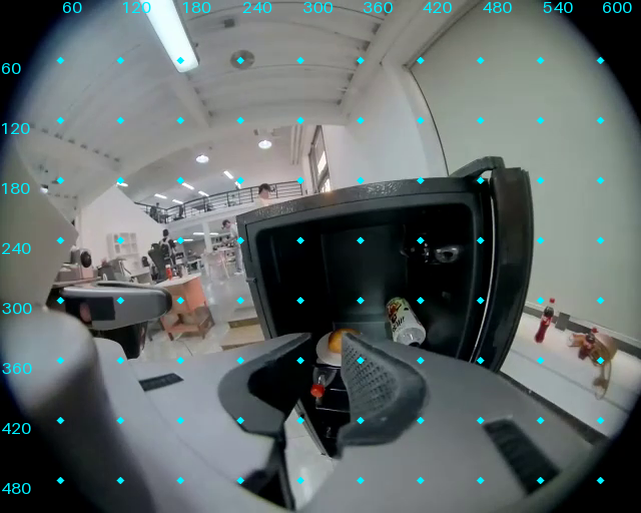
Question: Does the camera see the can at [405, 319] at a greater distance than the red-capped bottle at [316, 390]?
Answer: Yep

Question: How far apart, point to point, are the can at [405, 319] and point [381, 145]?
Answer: Best guess: 178.0 centimetres.

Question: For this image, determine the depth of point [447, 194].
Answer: I'd say 16.3 centimetres.

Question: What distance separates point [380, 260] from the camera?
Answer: Roughly 49.6 centimetres from the viewpoint.

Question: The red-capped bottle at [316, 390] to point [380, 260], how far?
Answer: The distance is about 42.8 centimetres.

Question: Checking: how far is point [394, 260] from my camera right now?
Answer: 48.4 centimetres.

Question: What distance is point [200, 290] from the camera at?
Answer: I'd say 175.8 centimetres.

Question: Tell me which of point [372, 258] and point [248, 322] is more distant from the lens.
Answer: Point [248, 322], I'd say.

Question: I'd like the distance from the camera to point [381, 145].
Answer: Somewhere near 139.3 centimetres.

